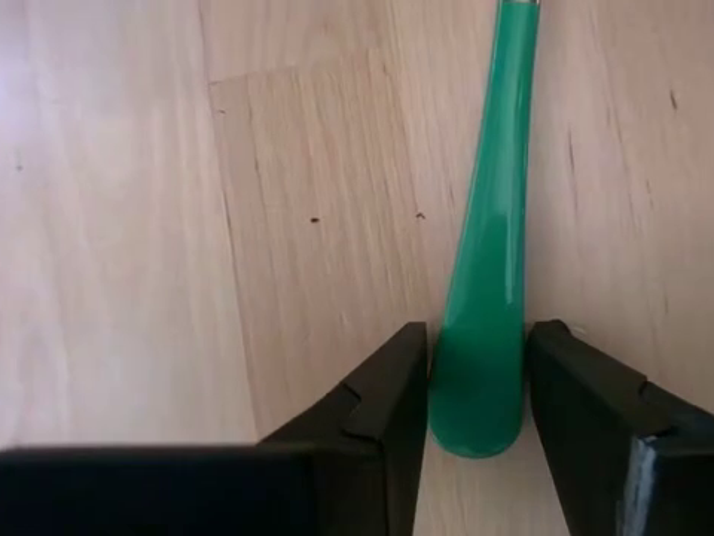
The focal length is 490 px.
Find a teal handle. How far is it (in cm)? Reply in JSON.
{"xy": [478, 362], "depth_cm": 10.2}
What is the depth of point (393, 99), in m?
0.109
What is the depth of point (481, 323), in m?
0.102
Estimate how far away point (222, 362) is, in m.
0.114
